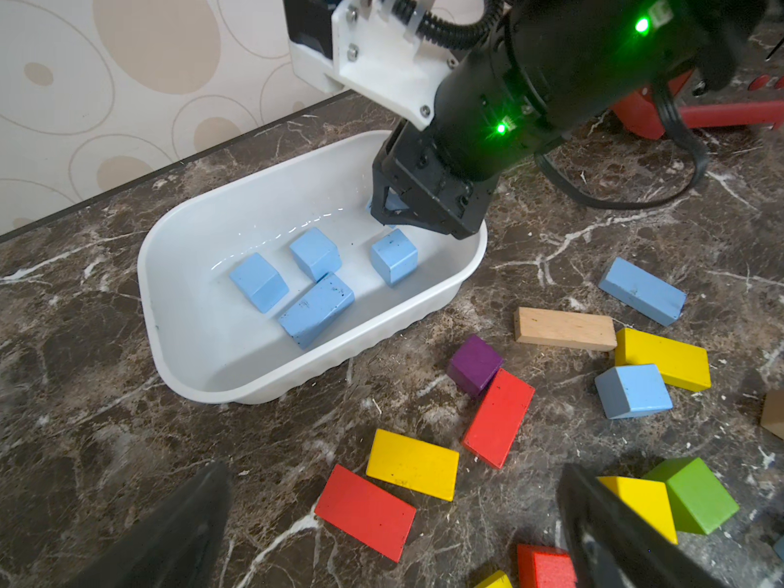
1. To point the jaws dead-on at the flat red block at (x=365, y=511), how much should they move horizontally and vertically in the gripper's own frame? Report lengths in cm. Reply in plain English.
1.9 cm to the left and 12.4 cm down in the end effector's frame.
